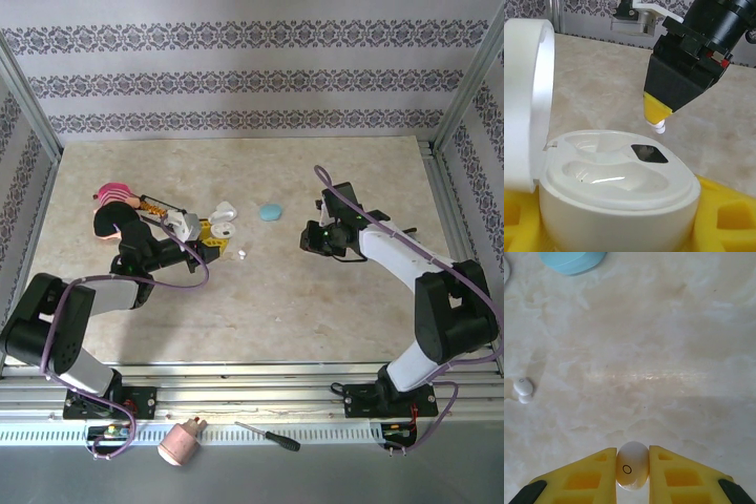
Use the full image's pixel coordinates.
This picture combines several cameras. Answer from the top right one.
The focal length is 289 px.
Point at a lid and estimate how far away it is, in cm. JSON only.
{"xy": [520, 105], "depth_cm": 5.6}
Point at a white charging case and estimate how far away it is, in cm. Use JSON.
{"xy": [614, 189], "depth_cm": 5.9}
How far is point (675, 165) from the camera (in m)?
0.074
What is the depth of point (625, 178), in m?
0.068
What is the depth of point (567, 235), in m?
0.059
